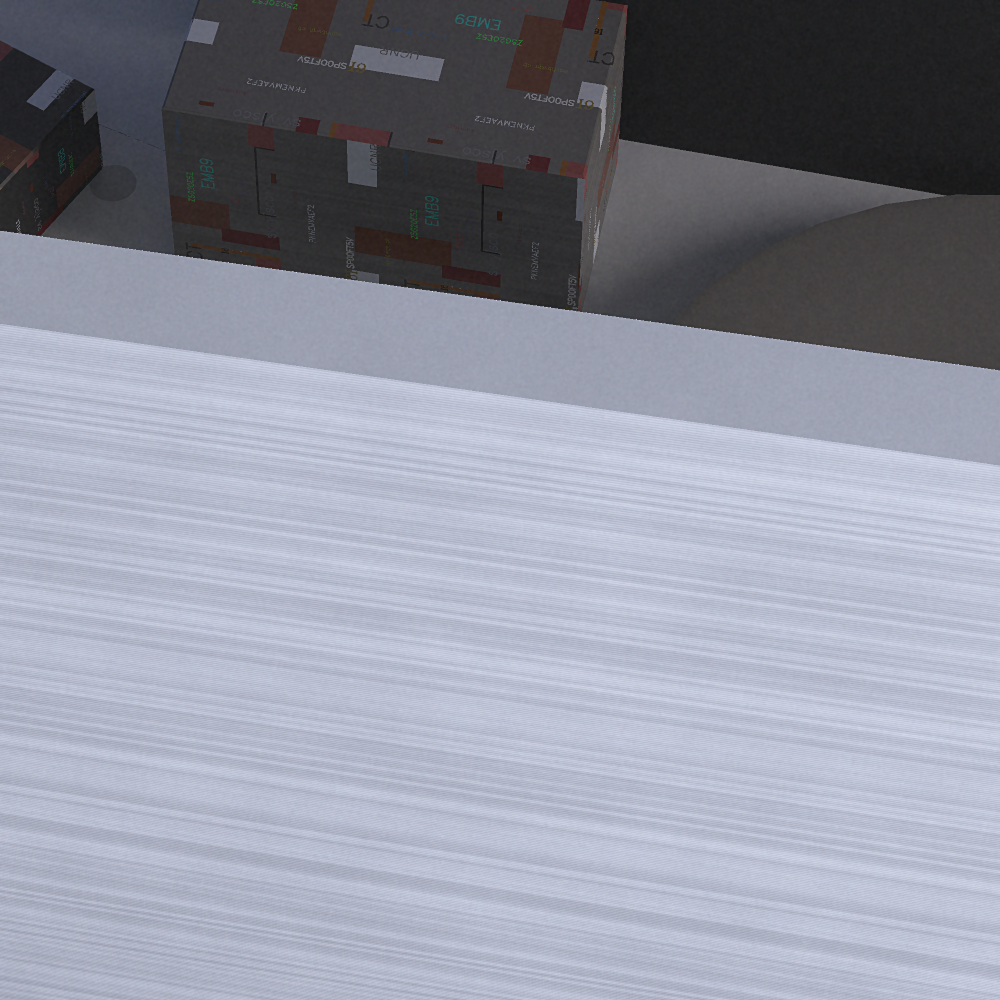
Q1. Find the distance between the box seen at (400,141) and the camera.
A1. Roughly 1103 mm.

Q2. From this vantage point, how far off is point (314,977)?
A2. Around 823 mm.

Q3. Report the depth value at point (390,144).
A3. Estimated at 1103 mm.

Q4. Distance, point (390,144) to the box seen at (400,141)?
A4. I'd say 3 mm.

